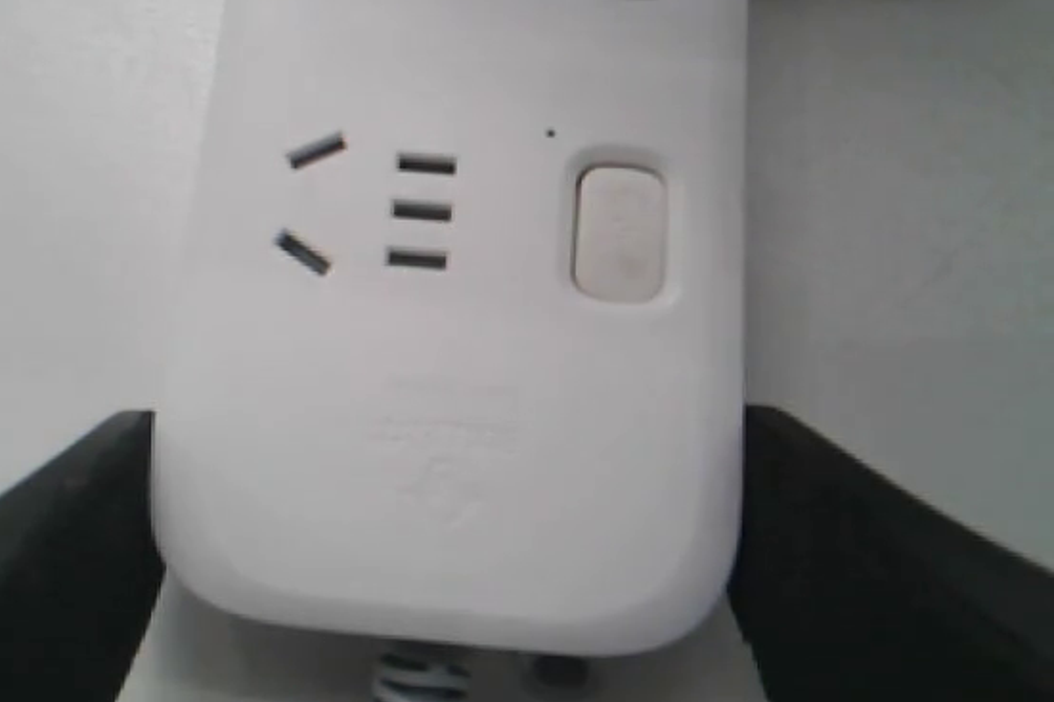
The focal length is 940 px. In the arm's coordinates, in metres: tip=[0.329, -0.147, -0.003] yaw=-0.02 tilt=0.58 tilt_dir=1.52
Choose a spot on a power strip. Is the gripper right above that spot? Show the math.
Power strip: at (452, 410)
Going straight down, the gripper lands at: (451, 514)
Gap right in the image ≈ 0.000 m
Gap up in the image ≈ 0.012 m
Image right, in the arm's axes = (cos(yaw), sin(yaw)) = (cos(-0.02), sin(-0.02)) = (1.000, -0.020)
Image up, in the arm's axes = (-sin(yaw), cos(yaw)) = (0.020, 1.000)
Move = gap right × image right + gap up × image up = 0.000 × (1.000, -0.020) + 0.012 × (0.020, 1.000) = (0.000, 0.012) m
New position = tip + move = (0.329, -0.147) + (0.000, 0.012) = (0.329, -0.135) m
Distance to move = √(0.000² + 0.012²) = 0.012 m
Lined up (within 0.02 m)? 0.012 < 0.02, so yes
